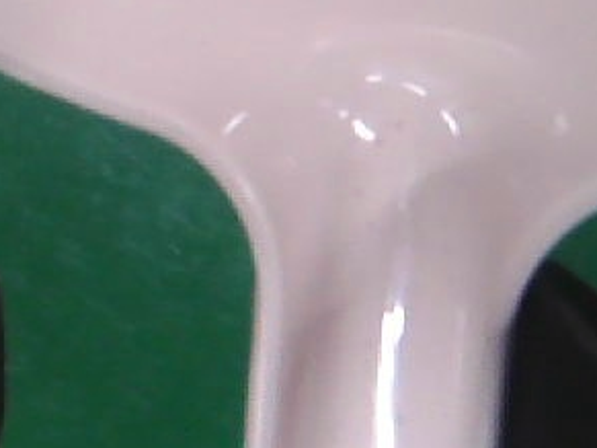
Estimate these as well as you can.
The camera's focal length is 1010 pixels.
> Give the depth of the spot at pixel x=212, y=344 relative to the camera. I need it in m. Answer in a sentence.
From the viewpoint of this photo, the spot at pixel x=212, y=344 is 0.220 m away.
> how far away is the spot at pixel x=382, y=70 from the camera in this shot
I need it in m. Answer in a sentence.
The depth of the spot at pixel x=382, y=70 is 0.125 m.
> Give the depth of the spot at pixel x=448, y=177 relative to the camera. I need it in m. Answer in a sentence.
From the lens, the spot at pixel x=448, y=177 is about 0.111 m away.
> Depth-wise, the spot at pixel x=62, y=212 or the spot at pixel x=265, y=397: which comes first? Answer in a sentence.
Between the spot at pixel x=62, y=212 and the spot at pixel x=265, y=397, the one that comes first in depth is the spot at pixel x=265, y=397.
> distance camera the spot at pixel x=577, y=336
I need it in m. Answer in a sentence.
The spot at pixel x=577, y=336 sits 0.100 m from the camera.
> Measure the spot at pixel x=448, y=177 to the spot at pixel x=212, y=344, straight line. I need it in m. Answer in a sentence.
Measured in 3D, the distance from the spot at pixel x=448, y=177 to the spot at pixel x=212, y=344 is 0.118 m.
